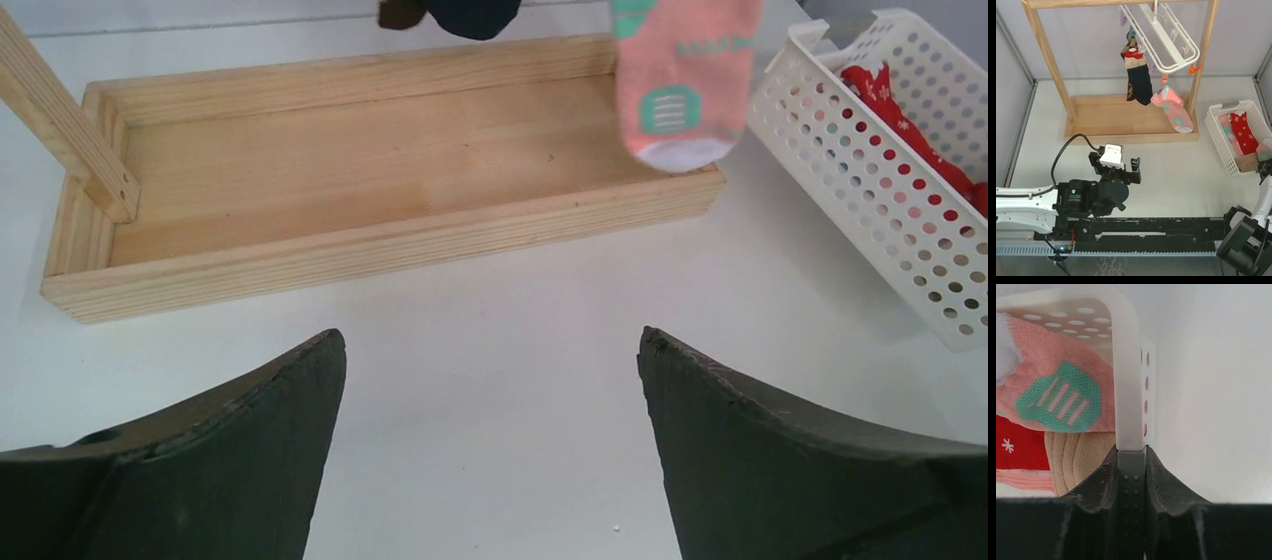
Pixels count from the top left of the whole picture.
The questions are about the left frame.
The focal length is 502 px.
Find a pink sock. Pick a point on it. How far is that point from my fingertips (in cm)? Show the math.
Where the fingertips would meet: pixel (491, 342), depth ≈ 14.9 cm
Pink sock: pixel (681, 83), depth ≈ 35.2 cm
Forward = object depth − fingertip depth = 35.2 − 14.9 = 20.3 cm
Right of the fingertips ≈ 13.2 cm
Down from the fingertips ≈ -15.8 cm
Straight-line distance = √(forward² + right² + down²) = √(20.3² + 13.2² + (-15.8)²) = 28.9 cm
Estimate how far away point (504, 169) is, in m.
0.511
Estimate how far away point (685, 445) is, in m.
0.112
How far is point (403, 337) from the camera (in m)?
0.417
